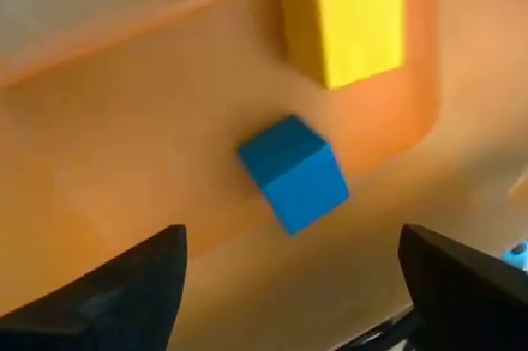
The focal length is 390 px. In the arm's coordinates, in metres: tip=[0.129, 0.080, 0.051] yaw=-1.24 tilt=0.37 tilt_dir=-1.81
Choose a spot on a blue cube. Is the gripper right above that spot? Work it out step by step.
Blue cube: at (293, 176)
Where the gripper would land: (254, 168)
Offset right in the picture ~ 0.012 m
Offset up in the picture ~ -0.001 m
Picture right, in the arm's axes = (cos(yaw), sin(yaw)) = (cos(-1.24), sin(-1.24)) = (0.325, -0.946)
Picture up, in the arm's axes = (-sin(yaw), cos(yaw)) = (0.946, 0.325)
Move = offset right * picture right + offset up * picture up = 0.012 * (0.325, -0.946) + (-0.001) * (0.946, 0.325) = (0.003, -0.012) m
Target = tip + move = (0.129, 0.080) + (0.003, -0.012) = (0.132, 0.068) m
Distance to move = sqrt(0.003**2 + (-0.012)**2) = 0.012 m
Lined up (within 0.02 m)? 0.012 < 0.02, so yes
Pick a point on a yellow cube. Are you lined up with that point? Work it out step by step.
Yellow cube: at (346, 24)
Where the gripper would land: (254, 168)
Offset right in the picture ~ 0.026 m
Offset up in the picture ~ 0.051 m
Picture right, in the arm's axes = (cos(yaw), sin(yaw)) = (cos(-1.24), sin(-1.24)) = (0.325, -0.946)
Picture up, in the arm's axes = (-sin(yaw), cos(yaw)) = (0.946, 0.325)
Move = offset right * picture right + offset up * picture up = 0.026 * (0.325, -0.946) + 0.051 * (0.946, 0.325) = (0.057, -0.008) m
Target = tip + move = (0.129, 0.080) + (0.057, -0.008) = (0.186, 0.072) m
Distance to move = sqrt(0.057**2 + (-0.008)**2) = 0.058 m
Lined up (within 0.02 m)? 0.058 >= 0.02, so no
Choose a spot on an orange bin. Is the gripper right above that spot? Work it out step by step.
Orange bin: at (120, 117)
Where the gripper would land: (254, 168)
Offset right in the picture ~ -0.043 m
Offset up in the picture ~ 0.018 m
Picture right, in the arm's axes = (cos(yaw), sin(yaw)) = (cos(-1.24), sin(-1.24)) = (0.325, -0.946)
Picture up, in the arm's axes = (-sin(yaw), cos(yaw)) = (0.946, 0.325)
Move = offset right * picture right + offset up * picture up = -0.043 * (0.325, -0.946) + 0.018 * (0.946, 0.325) = (0.003, 0.047) m
Target = tip + move = (0.129, 0.080) + (0.003, 0.047) = (0.132, 0.127) m
Distance to move = sqrt(0.003**2 + 0.047**2) = 0.047 m
Lined up (within 0.02 m)? 0.047 >= 0.02, so no
